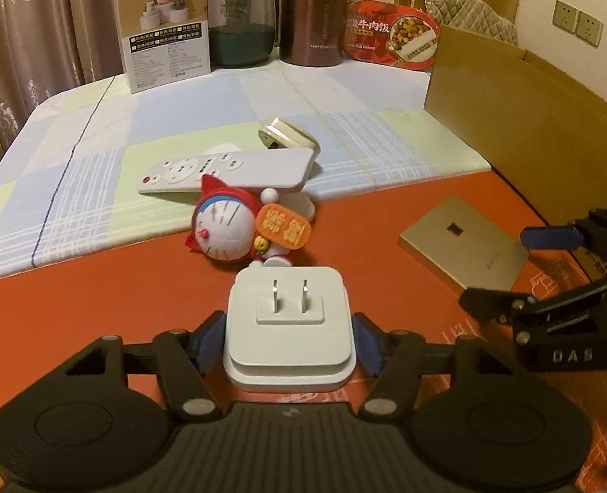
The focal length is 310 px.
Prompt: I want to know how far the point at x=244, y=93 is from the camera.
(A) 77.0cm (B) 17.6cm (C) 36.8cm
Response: C

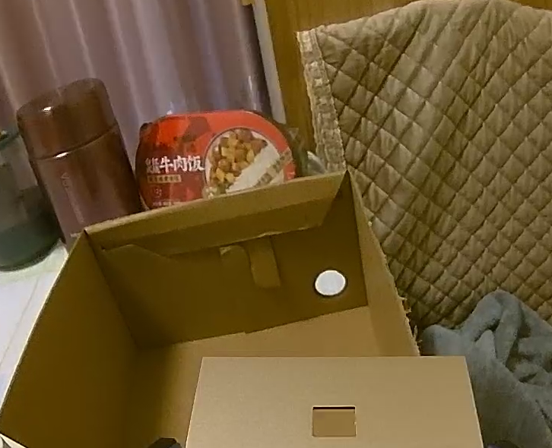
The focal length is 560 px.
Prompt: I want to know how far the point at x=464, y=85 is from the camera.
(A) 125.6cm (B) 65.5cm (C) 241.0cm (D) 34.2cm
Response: B

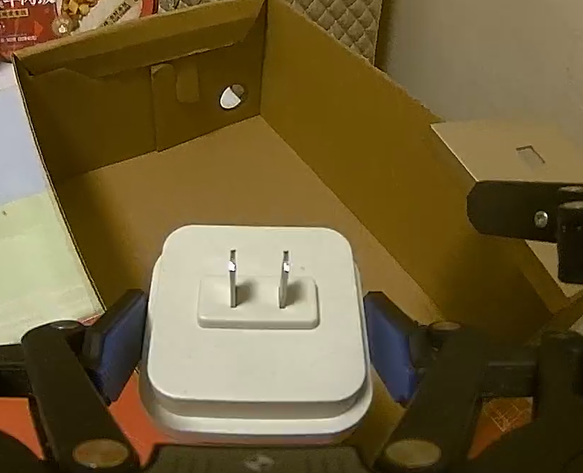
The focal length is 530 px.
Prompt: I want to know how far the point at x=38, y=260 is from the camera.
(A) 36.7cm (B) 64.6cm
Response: A

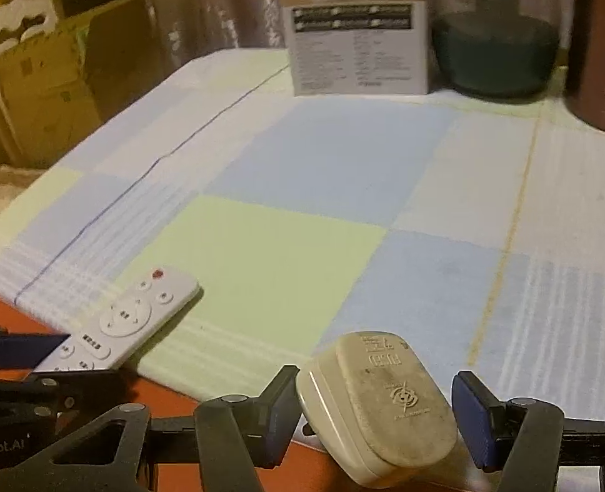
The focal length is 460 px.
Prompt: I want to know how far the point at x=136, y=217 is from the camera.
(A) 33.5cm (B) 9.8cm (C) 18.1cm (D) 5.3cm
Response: A

